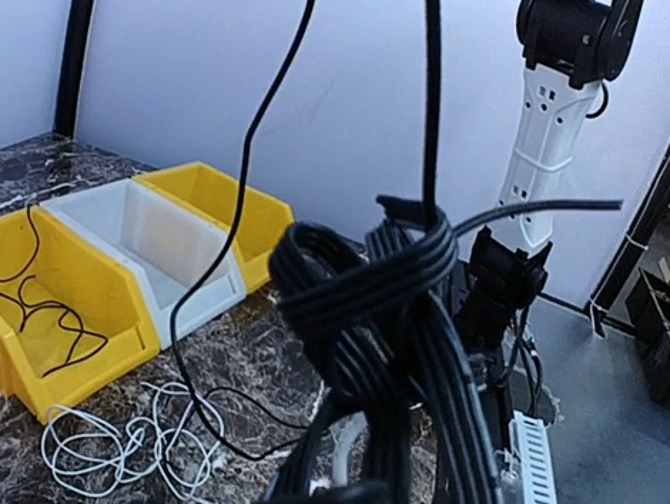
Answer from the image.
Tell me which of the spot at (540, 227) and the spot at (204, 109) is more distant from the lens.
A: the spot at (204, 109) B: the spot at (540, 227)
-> A: the spot at (204, 109)
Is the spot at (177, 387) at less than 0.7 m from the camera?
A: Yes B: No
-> A: Yes
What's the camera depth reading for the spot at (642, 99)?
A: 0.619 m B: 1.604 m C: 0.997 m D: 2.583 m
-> A: 0.619 m
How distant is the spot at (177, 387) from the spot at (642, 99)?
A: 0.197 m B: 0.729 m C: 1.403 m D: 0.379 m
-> B: 0.729 m
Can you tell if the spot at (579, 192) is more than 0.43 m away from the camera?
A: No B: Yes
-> B: Yes
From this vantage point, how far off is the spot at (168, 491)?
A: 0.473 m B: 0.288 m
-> B: 0.288 m
